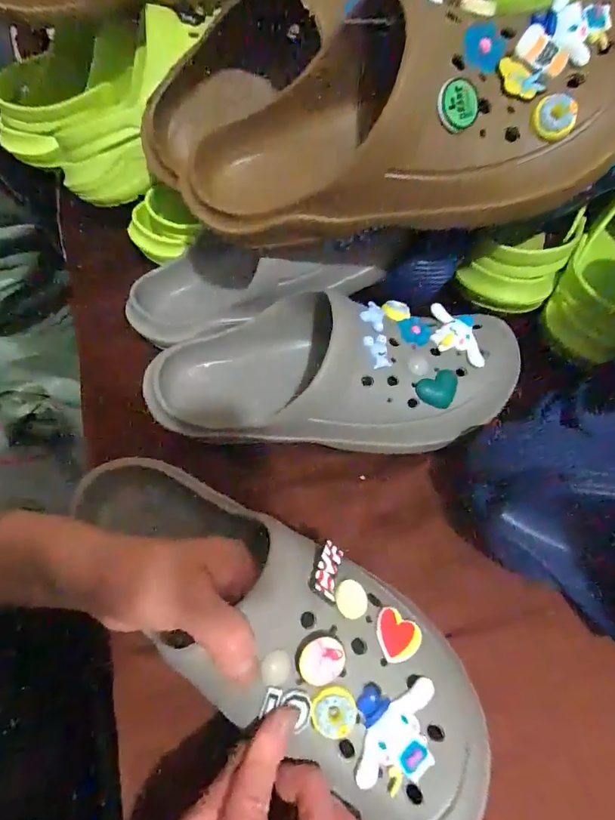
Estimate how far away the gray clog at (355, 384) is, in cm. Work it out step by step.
Endpoints: (153, 360), (515, 389)
True size ≈ 28.4 cm
Apparent size = √((515 - 153)² + (389 - 360)²) = 363 px
Focal length ≈ 460 px
Depth = focal length × true size / apparent size = 460 × 28.4 / 363 = 36.0 cm
